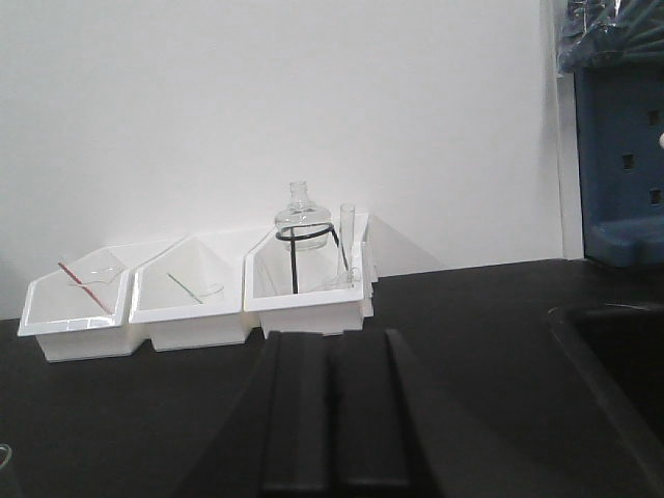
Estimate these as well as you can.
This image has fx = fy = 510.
Seen from the camera, the surface at x=363, y=289 lies at a depth of 62.6 cm.
Seen from the camera, the surface at x=420, y=36 lies at a depth of 76.2 cm.
Seen from the camera, the surface at x=157, y=125 lies at a depth of 84.3 cm.
Seen from the camera, the surface at x=266, y=390 lies at a depth of 9.1 cm.
Seen from the camera, the surface at x=319, y=35 lies at a depth of 77.9 cm.
Seen from the camera, the surface at x=100, y=168 lies at a depth of 87.4 cm.
From the lens, the surface at x=531, y=93 is about 76.1 cm away.
distance from the surface at x=531, y=93 to the surface at x=266, y=390 is roughly 77.2 cm
